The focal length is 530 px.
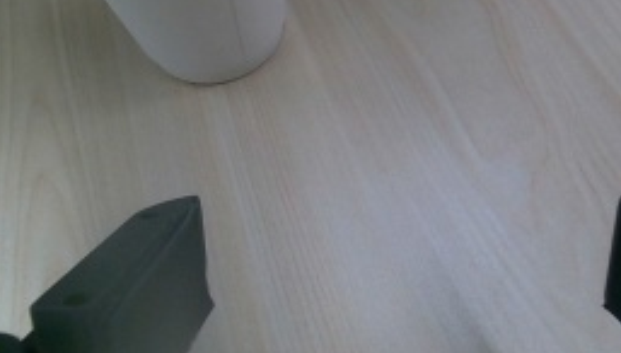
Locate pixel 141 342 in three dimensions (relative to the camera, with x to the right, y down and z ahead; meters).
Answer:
(-0.023, 0.023, 0.075)

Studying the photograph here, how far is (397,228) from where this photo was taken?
0.183 m

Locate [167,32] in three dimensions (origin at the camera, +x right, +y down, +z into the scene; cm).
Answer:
(-5.1, -5.2, 19.8)

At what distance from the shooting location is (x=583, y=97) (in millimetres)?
195

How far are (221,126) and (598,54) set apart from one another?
0.508 ft

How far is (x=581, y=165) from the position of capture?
0.182 m

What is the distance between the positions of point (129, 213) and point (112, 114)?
0.049 meters

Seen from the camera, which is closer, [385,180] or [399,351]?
[399,351]

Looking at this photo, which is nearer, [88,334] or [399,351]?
[88,334]

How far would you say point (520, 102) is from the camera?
198 millimetres

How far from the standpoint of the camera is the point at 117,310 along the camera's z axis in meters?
0.069

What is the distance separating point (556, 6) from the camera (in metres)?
0.218

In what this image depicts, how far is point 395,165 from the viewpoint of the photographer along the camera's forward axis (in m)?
0.194

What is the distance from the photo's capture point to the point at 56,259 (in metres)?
0.198

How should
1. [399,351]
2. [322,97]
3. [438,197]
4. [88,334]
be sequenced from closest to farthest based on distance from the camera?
[88,334] → [399,351] → [438,197] → [322,97]

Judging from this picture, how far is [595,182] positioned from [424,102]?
0.230ft

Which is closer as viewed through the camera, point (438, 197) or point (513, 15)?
point (438, 197)

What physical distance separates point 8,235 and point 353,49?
152 millimetres

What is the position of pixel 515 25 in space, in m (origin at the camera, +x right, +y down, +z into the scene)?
(0.087, -0.064, 0.216)

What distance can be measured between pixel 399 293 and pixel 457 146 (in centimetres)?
6.1

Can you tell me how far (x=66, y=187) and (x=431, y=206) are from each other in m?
0.140

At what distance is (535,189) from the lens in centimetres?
18.1

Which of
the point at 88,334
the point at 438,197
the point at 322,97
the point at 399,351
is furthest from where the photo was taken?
the point at 322,97
